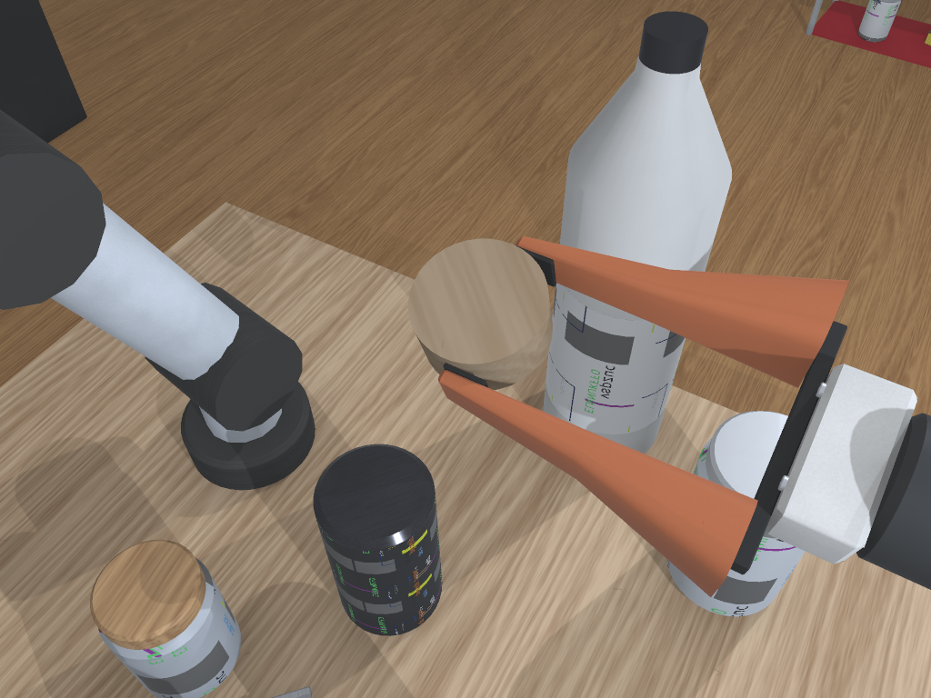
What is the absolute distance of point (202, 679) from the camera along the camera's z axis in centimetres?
46.5

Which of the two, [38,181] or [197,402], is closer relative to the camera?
[38,181]

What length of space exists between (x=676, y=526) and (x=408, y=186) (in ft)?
5.231

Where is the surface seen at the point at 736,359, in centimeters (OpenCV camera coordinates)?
(9.8, 0.4, 29.2)

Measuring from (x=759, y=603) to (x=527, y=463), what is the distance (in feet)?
0.590

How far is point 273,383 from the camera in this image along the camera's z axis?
52.5 cm

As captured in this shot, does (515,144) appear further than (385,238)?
Yes

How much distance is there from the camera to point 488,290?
0.290 m

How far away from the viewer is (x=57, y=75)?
1.845m

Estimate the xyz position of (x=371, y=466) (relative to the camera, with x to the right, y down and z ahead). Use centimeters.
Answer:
(-5.2, 6.5, 44.6)

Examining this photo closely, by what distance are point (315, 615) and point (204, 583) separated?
0.323ft

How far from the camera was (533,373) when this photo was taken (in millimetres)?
645

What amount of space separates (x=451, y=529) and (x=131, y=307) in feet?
0.844

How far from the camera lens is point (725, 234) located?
65.06 inches

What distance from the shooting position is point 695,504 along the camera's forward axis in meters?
0.239

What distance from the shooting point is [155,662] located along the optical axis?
429mm

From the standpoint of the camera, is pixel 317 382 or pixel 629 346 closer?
pixel 629 346

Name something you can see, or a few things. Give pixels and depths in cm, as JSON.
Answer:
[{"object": "cylinder", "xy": [483, 311], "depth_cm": 28.7}, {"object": "bottle", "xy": [641, 213], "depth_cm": 41.2}]
